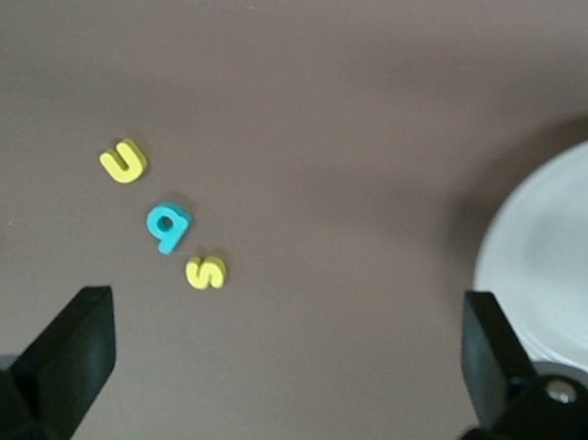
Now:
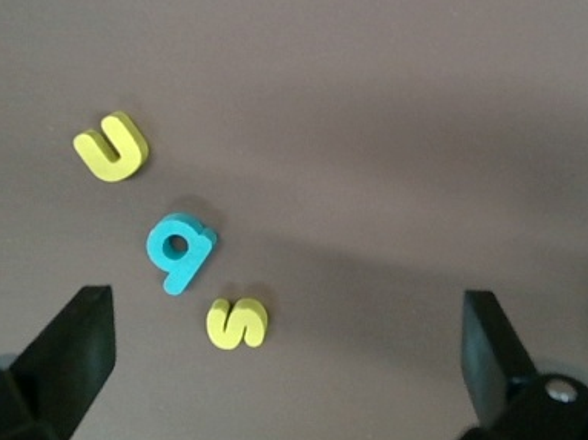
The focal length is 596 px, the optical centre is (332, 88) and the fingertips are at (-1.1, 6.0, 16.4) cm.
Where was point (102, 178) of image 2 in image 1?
[118, 180]
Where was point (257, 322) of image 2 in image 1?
[218, 272]
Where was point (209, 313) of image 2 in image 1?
[187, 266]
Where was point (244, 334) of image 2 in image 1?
[210, 279]
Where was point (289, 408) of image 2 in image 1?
[242, 327]
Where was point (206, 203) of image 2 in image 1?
[185, 195]
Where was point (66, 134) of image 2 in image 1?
[95, 152]
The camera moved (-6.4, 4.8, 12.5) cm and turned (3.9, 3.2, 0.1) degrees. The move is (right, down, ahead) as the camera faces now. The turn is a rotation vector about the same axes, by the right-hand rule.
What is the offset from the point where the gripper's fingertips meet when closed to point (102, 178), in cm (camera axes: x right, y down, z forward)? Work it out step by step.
In image 1: (118, 180)
Lens distortion: small
With the camera's turn undone = (118, 180) rotated by (-3.9, -3.2, -0.1) degrees = (77, 225)
Shift in y = 225 - 178 = 47 px
Pixels from centre = 225 - 88 = 137 px
Depth = (focal length * move down - pixels from centre * move ahead) / shift = (596 * 4.8 - 137 * 12.5) / 47 = (2860.8 - 1712.5) / 47 = 1148.3 / 47 = 24.4 cm
Right of the camera = (x - centre x) * depth / focal length = (102 - 332) * 24.4 / 596 = -9.4 cm
Down from the camera = (y - centre y) * depth / focal length = (178 - 88) * 24.4 / 596 = 3.7 cm
Offset = (right, down, depth) - fingertips = (-9.4, 3.7, 24.4) - (-1.1, 6.0, 16.4) = (-8.3, -2.3, 8.0) cm
If I closed now, would that point be between the fingertips? no
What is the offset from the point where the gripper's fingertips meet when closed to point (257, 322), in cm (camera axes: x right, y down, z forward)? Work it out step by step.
In image 1: (218, 272)
Lens distortion: small
With the camera's turn undone = (218, 272) rotated by (-3.9, -3.2, -0.1) degrees = (180, 320)
Shift in x = 180 - 257 = -77 px
Pixels from centre = 180 - 332 = -152 px
Depth = (focal length * move right - pixels from centre * move ahead) / shift = (596 * (-6.4) - (-152) * 12.5) / (-77) = (-3814.4 - (-1900)) / (-77) = -1914.4 / (-77) = 24.9 cm
Right of the camera = (x - centre x) * depth / focal length = (257 - 332) * 24.9 / 596 = -3.1 cm
Down from the camera = (y - centre y) * depth / focal length = (322 - 88) * 24.9 / 596 = 9.8 cm
Offset = (right, down, depth) - fingertips = (-3.1, 9.8, 24.9) - (-1.1, 6.0, 16.4) = (-2.0, 3.8, 8.5) cm
If I closed now, would that point be between the fingertips? no
